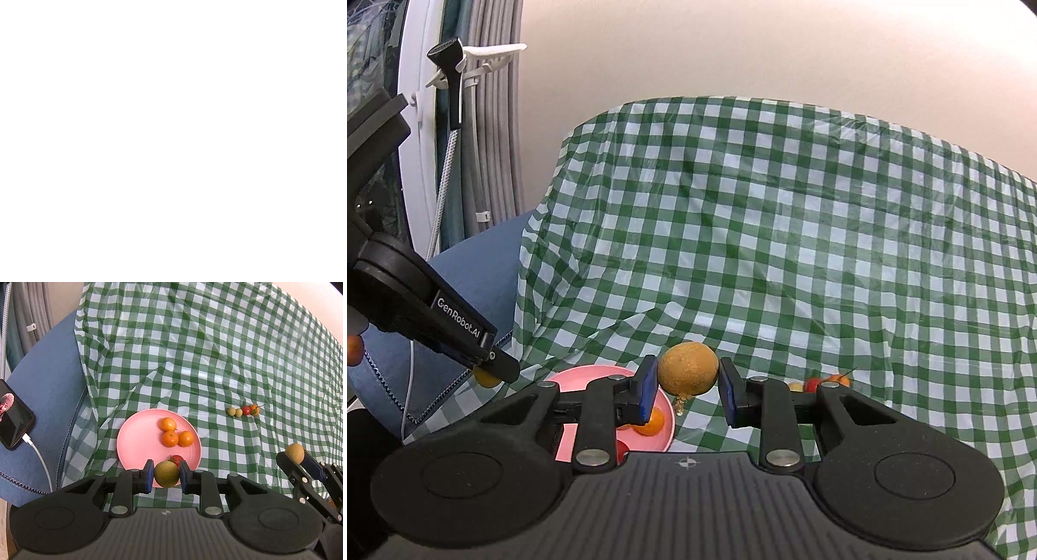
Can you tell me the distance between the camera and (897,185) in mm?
572

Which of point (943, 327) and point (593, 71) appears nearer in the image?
point (943, 327)

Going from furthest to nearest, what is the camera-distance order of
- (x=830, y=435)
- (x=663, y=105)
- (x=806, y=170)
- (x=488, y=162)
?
1. (x=488, y=162)
2. (x=663, y=105)
3. (x=806, y=170)
4. (x=830, y=435)

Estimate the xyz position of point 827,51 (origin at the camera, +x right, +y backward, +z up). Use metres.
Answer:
(0.344, -0.588, 0.594)

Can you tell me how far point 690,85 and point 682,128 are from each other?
195mm

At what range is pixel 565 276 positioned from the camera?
0.60 meters

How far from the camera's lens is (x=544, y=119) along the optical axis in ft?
2.95

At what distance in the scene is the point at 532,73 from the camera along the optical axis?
82.8 centimetres

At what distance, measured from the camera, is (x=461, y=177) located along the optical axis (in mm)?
734

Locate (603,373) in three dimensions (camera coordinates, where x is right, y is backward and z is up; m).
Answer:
(-0.126, -0.454, -0.126)

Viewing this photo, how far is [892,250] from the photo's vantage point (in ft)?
1.89

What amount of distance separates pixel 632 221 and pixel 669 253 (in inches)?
4.24

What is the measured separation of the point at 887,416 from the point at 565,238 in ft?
2.11

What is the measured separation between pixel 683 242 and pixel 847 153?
406mm

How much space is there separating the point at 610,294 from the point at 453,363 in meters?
0.34

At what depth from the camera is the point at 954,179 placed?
525 millimetres

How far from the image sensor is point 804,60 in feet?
2.03

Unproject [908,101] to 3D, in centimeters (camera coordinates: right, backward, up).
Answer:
(55.8, -57.2, 47.7)

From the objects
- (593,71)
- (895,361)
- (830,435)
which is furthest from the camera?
(593,71)

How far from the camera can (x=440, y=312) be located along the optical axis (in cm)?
10.8

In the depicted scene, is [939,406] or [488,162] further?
[488,162]

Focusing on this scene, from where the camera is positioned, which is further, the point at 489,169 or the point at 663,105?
the point at 489,169

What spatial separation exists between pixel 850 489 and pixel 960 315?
2.227 ft
